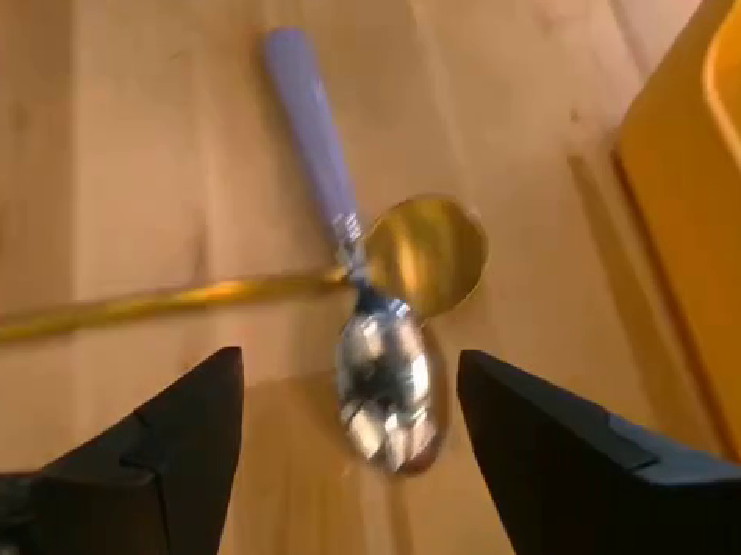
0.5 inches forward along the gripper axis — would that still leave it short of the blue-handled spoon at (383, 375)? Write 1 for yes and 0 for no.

1

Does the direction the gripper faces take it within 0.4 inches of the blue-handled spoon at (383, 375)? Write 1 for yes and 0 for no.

0

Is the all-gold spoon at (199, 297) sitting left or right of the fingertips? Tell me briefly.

I'd say left.

